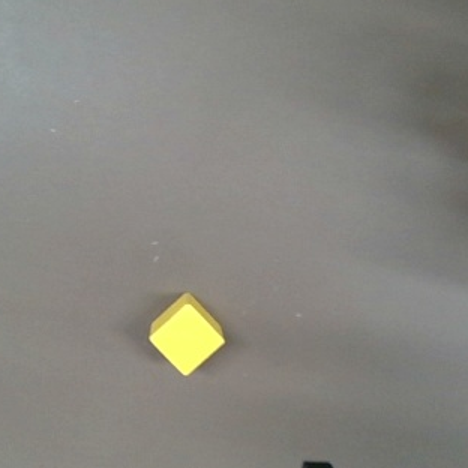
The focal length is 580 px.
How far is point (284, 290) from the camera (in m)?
0.560
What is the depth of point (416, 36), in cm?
52.1
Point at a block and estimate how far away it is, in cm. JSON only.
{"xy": [186, 333], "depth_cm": 51.6}
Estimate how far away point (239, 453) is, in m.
0.589
